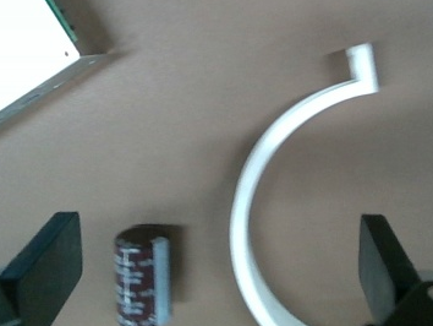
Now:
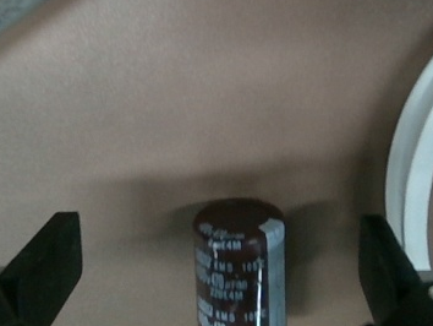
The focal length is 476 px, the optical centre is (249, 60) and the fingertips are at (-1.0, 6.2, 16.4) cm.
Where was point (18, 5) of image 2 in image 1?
[17, 108]
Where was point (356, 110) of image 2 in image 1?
[214, 170]
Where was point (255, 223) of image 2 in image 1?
[148, 238]
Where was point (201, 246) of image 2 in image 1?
[116, 252]
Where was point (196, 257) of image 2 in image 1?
[114, 259]
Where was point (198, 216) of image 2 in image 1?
[117, 234]
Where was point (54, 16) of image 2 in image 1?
[38, 112]
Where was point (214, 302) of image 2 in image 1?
[123, 285]
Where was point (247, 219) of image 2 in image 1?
[144, 236]
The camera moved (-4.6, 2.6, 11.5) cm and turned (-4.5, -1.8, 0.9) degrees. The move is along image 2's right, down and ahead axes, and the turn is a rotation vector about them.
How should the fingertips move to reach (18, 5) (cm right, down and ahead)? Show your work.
Match in image 1: (17, 108)
Lens distortion: small
With the camera's turn undone = (17, 108) rotated by (4.5, 1.8, -0.9) degrees = (37, 73)
Disparity in y = 73 - 5 = 68 px
Pixels from centre = 73 - 60 = 13 px
Depth = (focal length * move down - pixels from centre * move ahead) / disparity = (476 * 2.6 - 13 * 11.5) / 68 = (1237.6 - 149.5) / 68 = 1088.1 / 68 = 16.0 cm
Right of the camera = (x - centre x) * depth / focal length = (18 - 249) * 16.0 / 476 = -7.8 cm
Down from the camera = (y - centre y) * depth / focal length = (5 - 60) * 16.0 / 476 = -1.8 cm
Offset = (right, down, depth) - fingertips = (-7.8, -1.8, 16.0) - (-1.0, 6.2, 16.4) = (-6.8, -8.0, -0.4) cm
Between the fingers? no
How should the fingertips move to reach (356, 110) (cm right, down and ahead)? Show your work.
Match in image 1: (214, 170)
Lens distortion: small
With the camera's turn undone = (214, 170) rotated by (4.5, 1.8, -0.9) degrees = (231, 131)
Disparity in x = 231 - 356 = -125 px
Pixels from centre = 231 - 249 = -18 px
Depth = (focal length * move right - pixels from centre * move ahead) / disparity = (476 * (-4.6) - (-18) * 11.5) / (-125) = (-2189.6 - (-207)) / (-125) = -1982.6 / (-125) = 15.9 cm
Right of the camera = (x - centre x) * depth / focal length = (356 - 249) * 15.9 / 476 = 3.6 cm
Down from the camera = (y - centre y) * depth / focal length = (110 - 60) * 15.9 / 476 = 1.7 cm
Offset = (right, down, depth) - fingertips = (3.6, 1.7, 15.9) - (-1.0, 6.2, 16.4) = (4.6, -4.5, -0.5) cm
Between the fingers? no
